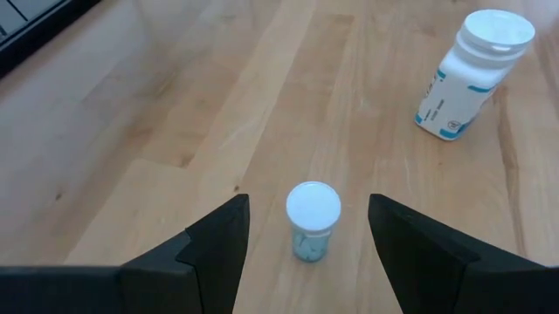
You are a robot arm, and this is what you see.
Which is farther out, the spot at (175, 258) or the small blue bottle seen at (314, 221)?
The small blue bottle seen at (314, 221)
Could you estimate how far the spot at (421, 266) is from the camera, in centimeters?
7.1 centimeters
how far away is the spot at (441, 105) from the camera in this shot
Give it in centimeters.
20.4 centimeters
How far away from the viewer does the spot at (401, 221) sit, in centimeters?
8.0 centimeters
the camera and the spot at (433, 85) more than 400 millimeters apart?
No
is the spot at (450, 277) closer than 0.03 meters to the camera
No
